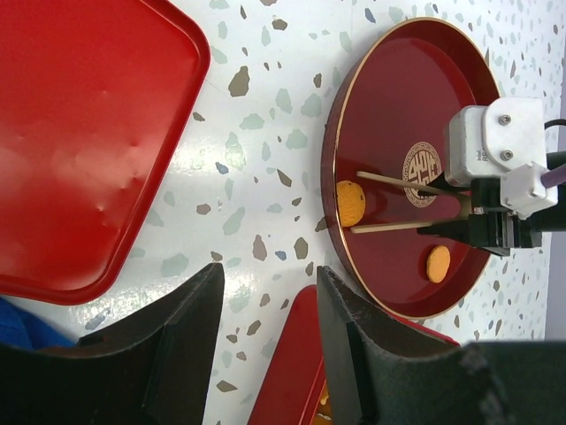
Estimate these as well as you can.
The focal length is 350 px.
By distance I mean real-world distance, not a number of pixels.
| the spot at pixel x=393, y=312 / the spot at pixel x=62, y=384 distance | 0.31m |
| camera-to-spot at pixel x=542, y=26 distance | 0.53m |
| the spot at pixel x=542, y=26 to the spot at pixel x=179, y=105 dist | 0.59m |
